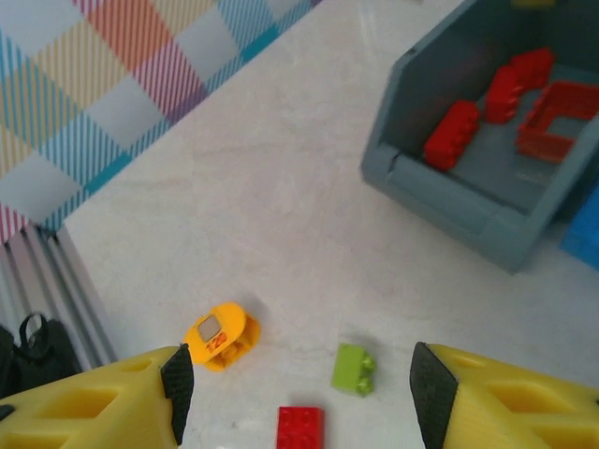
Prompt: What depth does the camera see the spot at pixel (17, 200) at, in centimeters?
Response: 53.3 centimeters.

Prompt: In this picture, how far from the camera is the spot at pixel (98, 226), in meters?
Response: 0.498 meters.

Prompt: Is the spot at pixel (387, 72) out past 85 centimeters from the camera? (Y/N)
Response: N.

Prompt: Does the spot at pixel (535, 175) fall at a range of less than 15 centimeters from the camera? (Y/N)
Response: N.

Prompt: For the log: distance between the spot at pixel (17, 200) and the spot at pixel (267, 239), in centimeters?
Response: 40.7 centimeters.

